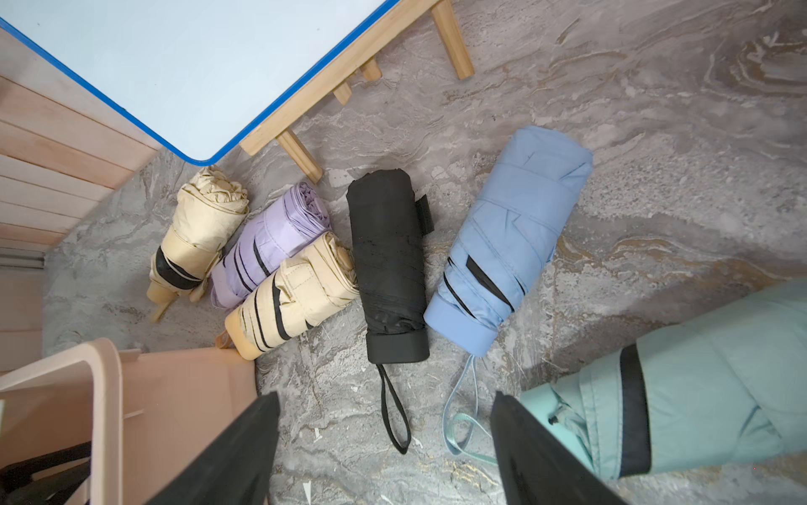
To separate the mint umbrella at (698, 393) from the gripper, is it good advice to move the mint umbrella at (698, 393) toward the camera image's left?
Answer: no
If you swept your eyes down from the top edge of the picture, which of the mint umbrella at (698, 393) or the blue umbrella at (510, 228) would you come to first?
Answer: the blue umbrella
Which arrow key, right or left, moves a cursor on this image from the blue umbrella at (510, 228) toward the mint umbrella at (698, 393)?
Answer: right
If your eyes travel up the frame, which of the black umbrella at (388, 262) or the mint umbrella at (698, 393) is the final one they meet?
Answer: the black umbrella
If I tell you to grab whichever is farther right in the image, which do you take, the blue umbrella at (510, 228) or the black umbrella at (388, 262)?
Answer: the blue umbrella
